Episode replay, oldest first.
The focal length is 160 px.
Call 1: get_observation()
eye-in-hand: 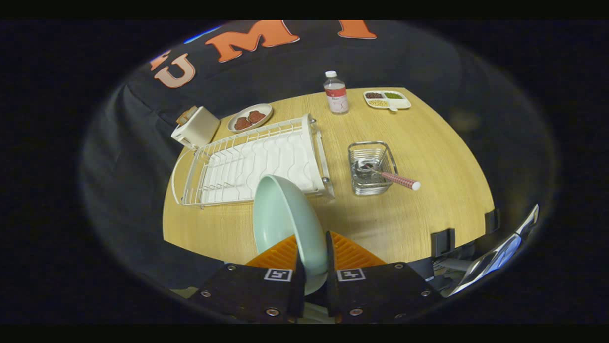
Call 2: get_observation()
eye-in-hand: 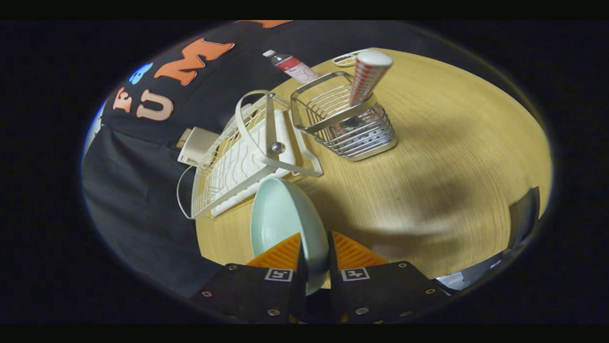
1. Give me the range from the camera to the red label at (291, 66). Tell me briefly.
About 32.6 cm.
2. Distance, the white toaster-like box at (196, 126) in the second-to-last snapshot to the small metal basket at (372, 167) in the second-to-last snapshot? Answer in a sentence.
The distance is about 64.9 cm.
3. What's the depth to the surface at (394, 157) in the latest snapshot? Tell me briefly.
Close to 17.4 cm.
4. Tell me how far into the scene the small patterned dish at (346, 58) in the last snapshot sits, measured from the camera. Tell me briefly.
Approximately 31.7 cm.
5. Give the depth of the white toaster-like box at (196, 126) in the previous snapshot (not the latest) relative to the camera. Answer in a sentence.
The white toaster-like box at (196, 126) in the previous snapshot (not the latest) sits about 52.7 cm away.
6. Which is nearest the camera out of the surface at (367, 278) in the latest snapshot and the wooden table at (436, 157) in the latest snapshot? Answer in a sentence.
It looks like the surface at (367, 278) in the latest snapshot is nearer.
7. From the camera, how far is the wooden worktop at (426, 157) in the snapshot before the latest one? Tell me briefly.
Depth: 34.8 cm.
